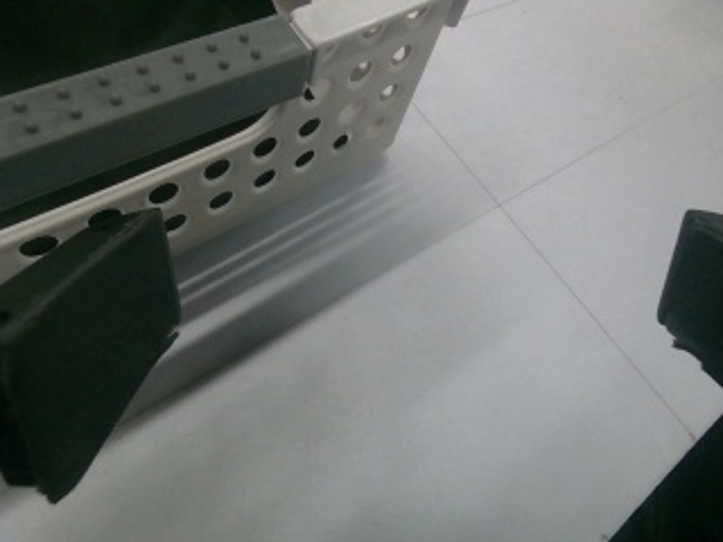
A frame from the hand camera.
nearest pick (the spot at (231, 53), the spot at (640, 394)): The spot at (231, 53)
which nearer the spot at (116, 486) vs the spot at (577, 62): The spot at (116, 486)
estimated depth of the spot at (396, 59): 14.3 centimeters
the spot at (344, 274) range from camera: 16.6 centimeters
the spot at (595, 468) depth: 14.9 centimeters
